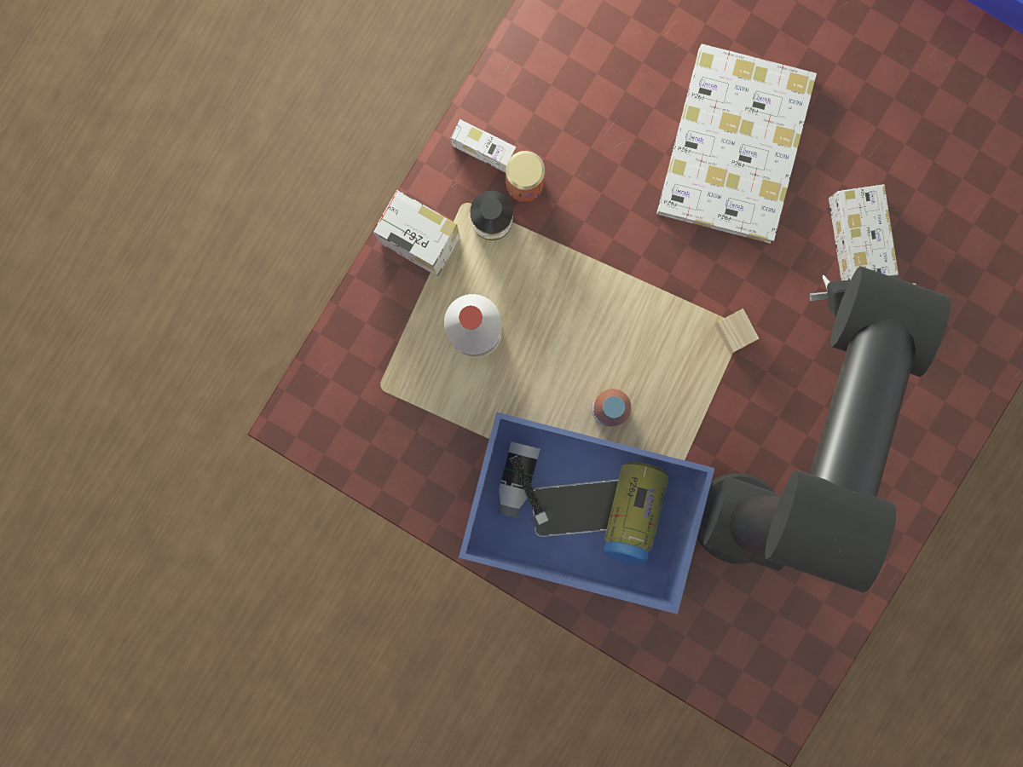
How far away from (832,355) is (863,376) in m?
0.65

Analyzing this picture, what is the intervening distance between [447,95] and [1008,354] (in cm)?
128.8

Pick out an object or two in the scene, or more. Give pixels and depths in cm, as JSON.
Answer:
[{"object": "box", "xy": [863, 231], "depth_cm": 251.5}, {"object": "bottle", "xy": [511, 481], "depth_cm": 253.4}]

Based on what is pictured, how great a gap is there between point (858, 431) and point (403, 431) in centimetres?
86.1

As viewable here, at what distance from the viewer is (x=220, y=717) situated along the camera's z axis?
3.39m

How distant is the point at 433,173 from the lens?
2.59m

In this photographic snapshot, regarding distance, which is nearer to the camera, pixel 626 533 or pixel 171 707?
pixel 626 533

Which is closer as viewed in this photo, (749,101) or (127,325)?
(749,101)

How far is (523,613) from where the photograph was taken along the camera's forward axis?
3.40 meters

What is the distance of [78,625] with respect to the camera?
3.40m

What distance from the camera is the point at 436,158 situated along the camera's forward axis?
8.508ft

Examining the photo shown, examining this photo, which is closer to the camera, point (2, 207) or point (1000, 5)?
point (1000, 5)

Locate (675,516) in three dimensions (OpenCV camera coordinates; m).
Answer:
(0.233, 0.188, 2.573)

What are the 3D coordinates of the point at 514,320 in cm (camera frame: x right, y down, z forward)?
(0.4, -8.9, 258.5)

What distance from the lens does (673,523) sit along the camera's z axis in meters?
2.57

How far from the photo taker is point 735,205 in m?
2.56

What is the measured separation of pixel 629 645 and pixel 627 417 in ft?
1.09

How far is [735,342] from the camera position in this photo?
2.54 meters
